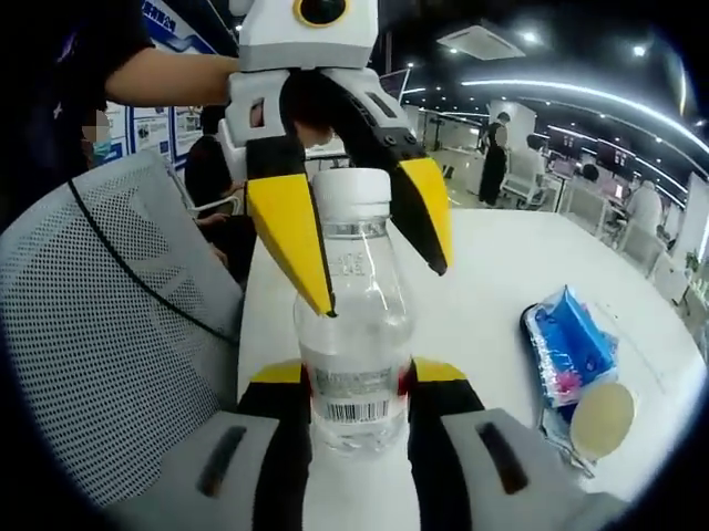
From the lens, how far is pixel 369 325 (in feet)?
0.272

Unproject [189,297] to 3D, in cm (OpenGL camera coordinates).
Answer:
(-16.2, -3.5, -18.1)

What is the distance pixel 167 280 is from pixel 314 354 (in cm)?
16.8

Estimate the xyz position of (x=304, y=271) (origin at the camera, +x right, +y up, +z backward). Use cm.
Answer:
(-1.7, -0.3, -7.2)

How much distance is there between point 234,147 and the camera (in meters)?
0.078

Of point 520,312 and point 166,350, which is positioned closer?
point 166,350

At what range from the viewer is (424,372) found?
0.299ft

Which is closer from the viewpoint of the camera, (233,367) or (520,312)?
(233,367)

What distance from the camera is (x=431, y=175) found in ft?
0.316

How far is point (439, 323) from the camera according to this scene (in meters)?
0.255

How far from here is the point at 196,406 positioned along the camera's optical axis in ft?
0.423

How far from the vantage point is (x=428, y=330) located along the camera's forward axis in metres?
0.246

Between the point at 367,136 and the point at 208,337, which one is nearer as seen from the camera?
the point at 367,136

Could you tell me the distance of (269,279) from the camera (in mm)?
310

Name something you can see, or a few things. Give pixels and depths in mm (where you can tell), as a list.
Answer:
- white table (487,278): 337 mm
- grey mesh chair (111,321)
- round pale lid (602,418)
- clear water bottle (355,332)
- blue snack packet (571,354)

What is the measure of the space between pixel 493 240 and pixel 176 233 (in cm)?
55.4

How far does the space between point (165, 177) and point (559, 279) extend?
64.1 cm

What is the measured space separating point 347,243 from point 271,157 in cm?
4.3
